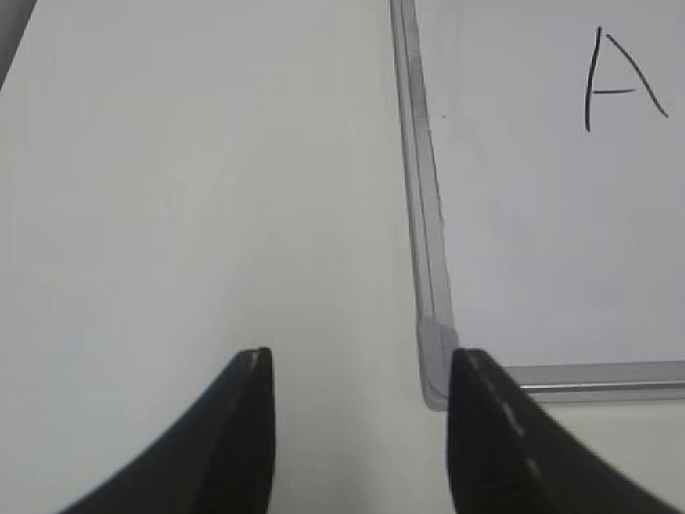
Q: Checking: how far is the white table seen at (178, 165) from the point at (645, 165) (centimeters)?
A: roughly 31.3 centimeters
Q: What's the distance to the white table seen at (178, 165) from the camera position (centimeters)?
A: Looks like 45.9 centimeters.
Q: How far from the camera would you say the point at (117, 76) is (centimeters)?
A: Its depth is about 51.2 centimeters.
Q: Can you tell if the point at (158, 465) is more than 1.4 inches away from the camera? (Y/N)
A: Y
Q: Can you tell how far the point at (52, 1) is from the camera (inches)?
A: Roughly 22.5 inches from the viewpoint.
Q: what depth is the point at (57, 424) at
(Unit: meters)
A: I'd say 0.363 meters.
